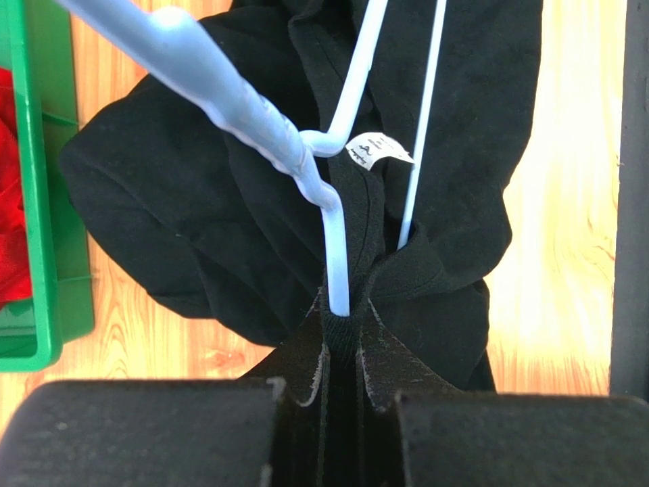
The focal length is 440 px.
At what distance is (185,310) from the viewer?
1.128 ft

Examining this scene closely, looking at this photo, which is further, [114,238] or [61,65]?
[61,65]

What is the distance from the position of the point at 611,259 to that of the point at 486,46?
0.17 m

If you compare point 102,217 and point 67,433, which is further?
point 102,217

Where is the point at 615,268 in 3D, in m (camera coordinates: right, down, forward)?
(0.204, 0.018, 0.295)

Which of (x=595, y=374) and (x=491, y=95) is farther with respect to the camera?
(x=595, y=374)

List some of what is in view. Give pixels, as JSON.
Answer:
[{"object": "white neck tag", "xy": [378, 151]}, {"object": "hanger", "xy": [213, 81]}]

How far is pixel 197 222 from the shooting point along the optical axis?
0.29 m

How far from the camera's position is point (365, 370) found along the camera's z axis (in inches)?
3.27

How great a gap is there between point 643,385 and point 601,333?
0.05 metres

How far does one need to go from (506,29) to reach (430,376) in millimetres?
279

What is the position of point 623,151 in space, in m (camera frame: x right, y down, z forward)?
(0.208, -0.064, 0.292)

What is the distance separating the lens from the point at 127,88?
0.37 metres

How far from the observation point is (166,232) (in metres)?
0.32

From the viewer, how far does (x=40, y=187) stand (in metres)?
0.32

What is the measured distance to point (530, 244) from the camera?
30.5 cm

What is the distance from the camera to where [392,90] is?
9.95 inches

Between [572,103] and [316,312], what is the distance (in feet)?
0.90
